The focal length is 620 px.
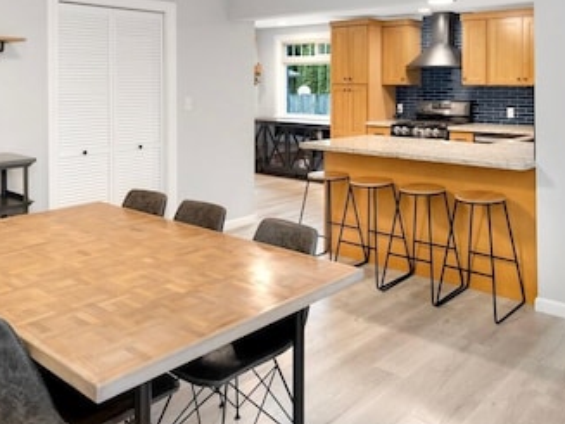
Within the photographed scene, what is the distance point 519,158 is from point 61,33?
11.3ft

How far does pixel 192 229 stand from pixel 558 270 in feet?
7.29

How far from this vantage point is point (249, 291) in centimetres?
197

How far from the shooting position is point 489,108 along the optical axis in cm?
739

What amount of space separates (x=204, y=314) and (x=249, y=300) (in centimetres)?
16

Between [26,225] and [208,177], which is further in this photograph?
[208,177]

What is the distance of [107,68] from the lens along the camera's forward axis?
5.15 meters

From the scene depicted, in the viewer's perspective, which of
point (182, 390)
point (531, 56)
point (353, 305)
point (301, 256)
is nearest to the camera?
point (301, 256)

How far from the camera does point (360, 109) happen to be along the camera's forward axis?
26.8 ft

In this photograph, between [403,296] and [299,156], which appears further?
[299,156]

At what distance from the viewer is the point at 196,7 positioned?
220 inches

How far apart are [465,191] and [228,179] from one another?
263 cm

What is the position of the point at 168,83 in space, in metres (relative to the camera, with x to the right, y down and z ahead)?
(-0.96, -1.10, 5.52)

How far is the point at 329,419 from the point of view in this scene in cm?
264

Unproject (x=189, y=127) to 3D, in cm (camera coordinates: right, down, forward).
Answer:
(-81, -75, 568)

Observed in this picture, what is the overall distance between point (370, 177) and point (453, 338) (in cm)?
164

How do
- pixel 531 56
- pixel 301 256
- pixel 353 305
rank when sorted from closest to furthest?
pixel 301 256
pixel 353 305
pixel 531 56

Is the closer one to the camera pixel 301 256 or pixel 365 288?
pixel 301 256

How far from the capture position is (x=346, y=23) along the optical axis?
26.8 ft

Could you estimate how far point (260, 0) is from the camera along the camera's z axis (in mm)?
5401

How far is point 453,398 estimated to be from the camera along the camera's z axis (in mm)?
2744

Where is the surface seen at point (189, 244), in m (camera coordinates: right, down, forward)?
(-0.37, 0.13, 2.60)

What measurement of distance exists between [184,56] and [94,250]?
11.0ft
